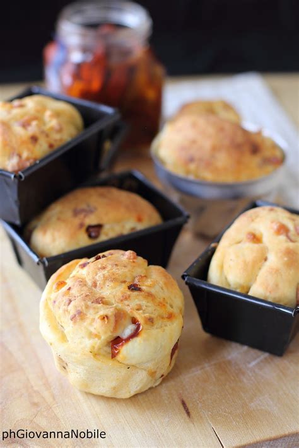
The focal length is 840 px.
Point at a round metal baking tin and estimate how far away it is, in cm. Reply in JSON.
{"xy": [221, 186], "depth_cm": 58.7}
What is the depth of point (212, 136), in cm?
60.2
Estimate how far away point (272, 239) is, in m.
0.503
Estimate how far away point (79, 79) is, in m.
0.673
